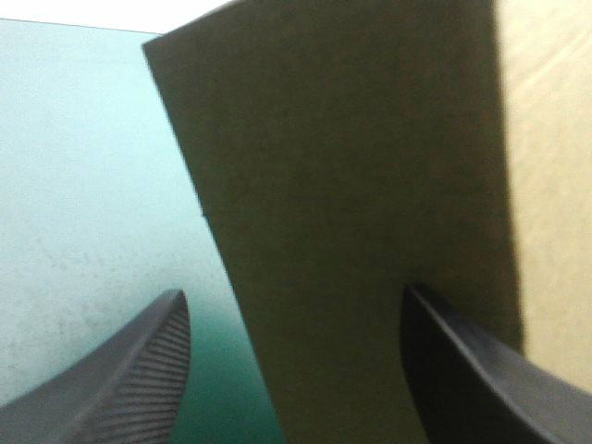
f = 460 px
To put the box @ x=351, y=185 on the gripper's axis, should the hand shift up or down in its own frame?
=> Move the gripper up.
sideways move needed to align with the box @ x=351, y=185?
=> Should be 1.4 cm to the right.
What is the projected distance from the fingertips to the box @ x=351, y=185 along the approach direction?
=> I'd say 1.2 cm.
